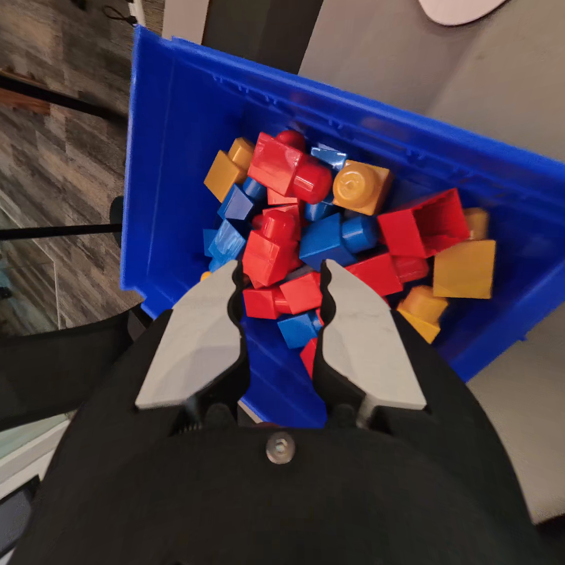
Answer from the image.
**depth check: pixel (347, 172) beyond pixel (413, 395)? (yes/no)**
yes

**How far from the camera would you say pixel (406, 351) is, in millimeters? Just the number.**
75

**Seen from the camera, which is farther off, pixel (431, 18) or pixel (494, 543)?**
pixel (431, 18)

